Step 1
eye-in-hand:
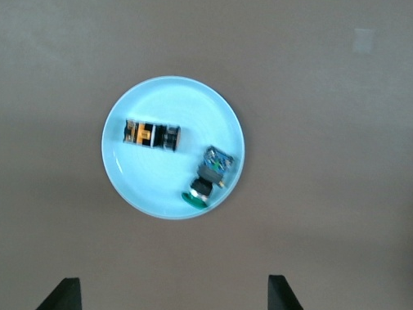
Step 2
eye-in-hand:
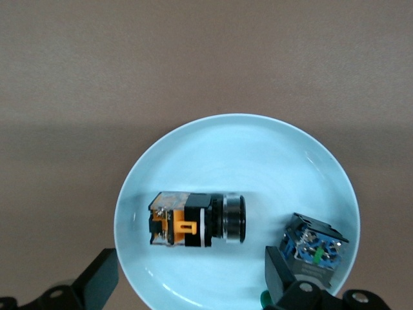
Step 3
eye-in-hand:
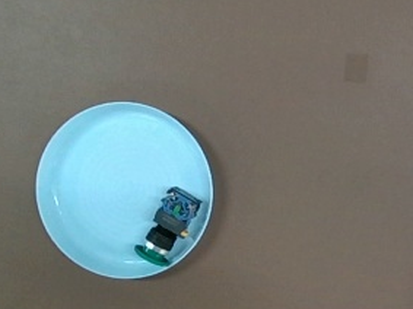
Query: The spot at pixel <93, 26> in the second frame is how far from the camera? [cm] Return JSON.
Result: {"estimate_cm": 18.2}
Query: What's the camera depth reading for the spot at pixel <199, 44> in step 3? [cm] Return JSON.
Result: {"estimate_cm": 61.3}
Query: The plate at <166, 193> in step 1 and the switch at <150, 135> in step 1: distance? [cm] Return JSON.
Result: {"estimate_cm": 9.0}
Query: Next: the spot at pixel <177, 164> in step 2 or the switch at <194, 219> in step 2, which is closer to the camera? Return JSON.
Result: {"estimate": "switch at <194, 219> in step 2"}
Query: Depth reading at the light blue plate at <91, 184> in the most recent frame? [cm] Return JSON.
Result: {"estimate_cm": 63.5}
